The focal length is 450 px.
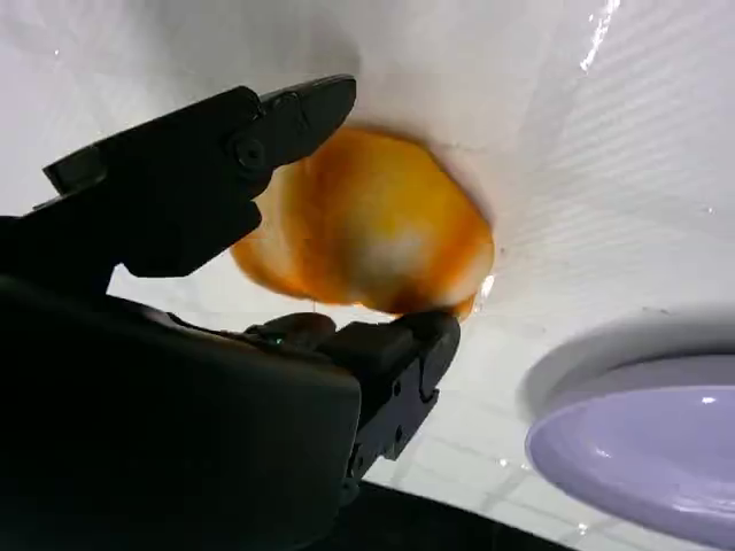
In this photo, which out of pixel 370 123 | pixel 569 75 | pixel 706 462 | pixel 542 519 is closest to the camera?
pixel 569 75

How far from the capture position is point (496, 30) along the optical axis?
12.2 cm

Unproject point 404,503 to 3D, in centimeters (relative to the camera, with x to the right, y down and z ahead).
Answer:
(6.5, 39.6, 79.1)

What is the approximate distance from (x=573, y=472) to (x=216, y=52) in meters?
0.286

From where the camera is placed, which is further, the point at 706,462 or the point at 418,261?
the point at 706,462

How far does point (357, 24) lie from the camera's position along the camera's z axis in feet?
0.436

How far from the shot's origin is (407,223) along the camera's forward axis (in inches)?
6.00

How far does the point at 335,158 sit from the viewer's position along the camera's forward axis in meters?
0.148

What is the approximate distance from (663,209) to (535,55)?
6.6cm

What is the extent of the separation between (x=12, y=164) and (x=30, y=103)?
61mm

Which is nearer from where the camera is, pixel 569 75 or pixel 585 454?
pixel 569 75

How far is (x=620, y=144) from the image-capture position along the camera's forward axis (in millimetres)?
134

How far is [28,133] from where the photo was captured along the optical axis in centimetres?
22.0

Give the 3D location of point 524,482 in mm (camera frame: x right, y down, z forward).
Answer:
(125, 163, 359)

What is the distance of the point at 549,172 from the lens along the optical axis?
0.148 metres

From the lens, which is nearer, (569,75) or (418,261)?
(569,75)

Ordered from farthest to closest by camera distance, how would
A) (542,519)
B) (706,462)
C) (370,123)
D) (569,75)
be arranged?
(542,519)
(706,462)
(370,123)
(569,75)

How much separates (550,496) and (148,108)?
39.0 centimetres

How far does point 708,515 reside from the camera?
0.870 feet

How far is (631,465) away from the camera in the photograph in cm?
26.4

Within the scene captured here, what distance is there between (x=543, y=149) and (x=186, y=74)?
12.9cm

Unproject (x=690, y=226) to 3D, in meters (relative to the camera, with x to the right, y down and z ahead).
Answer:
(0.105, -0.017, 0.145)
